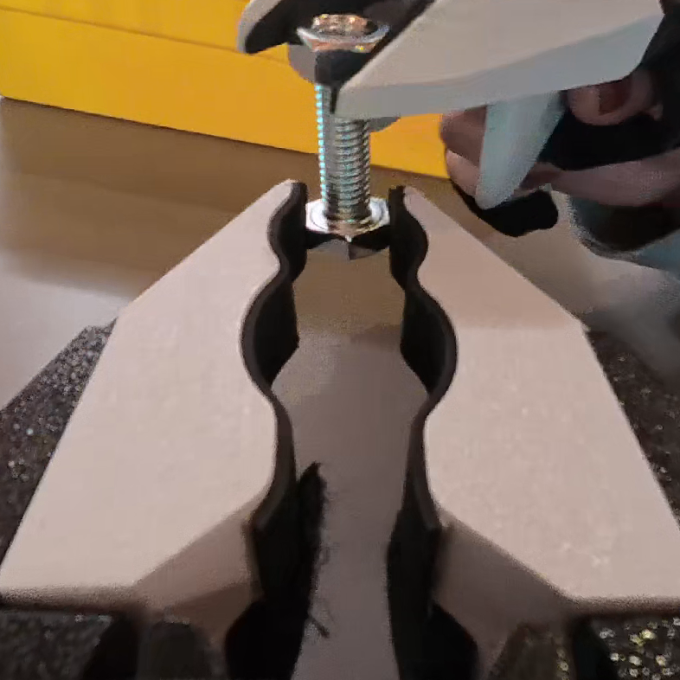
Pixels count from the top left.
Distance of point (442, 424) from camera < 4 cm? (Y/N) N
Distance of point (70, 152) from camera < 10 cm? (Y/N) N
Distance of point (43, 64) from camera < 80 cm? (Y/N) Y
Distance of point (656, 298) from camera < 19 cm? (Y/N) N
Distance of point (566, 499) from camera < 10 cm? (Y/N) Y
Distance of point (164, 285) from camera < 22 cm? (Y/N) Y
